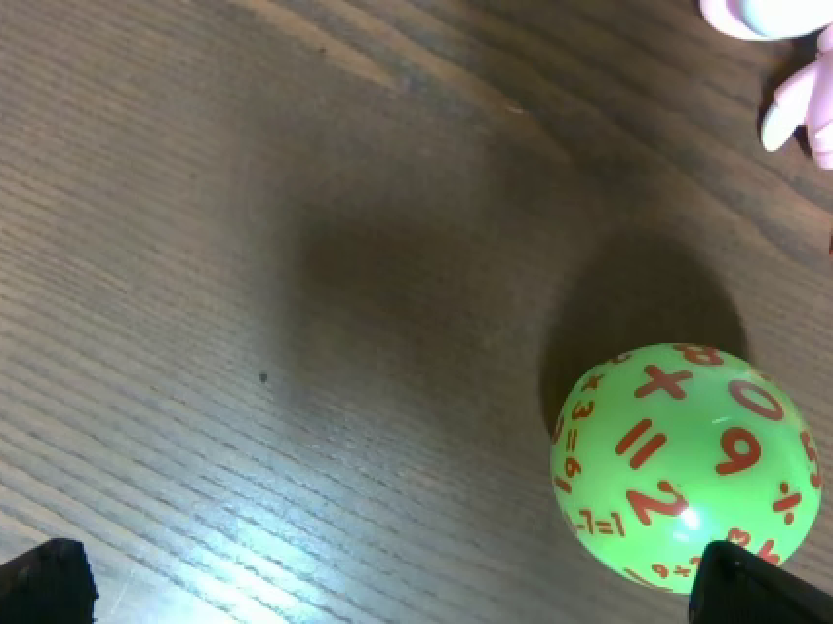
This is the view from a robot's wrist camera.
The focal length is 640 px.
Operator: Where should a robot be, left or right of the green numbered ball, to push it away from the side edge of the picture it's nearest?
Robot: Right.
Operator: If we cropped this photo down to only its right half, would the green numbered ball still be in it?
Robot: Yes.
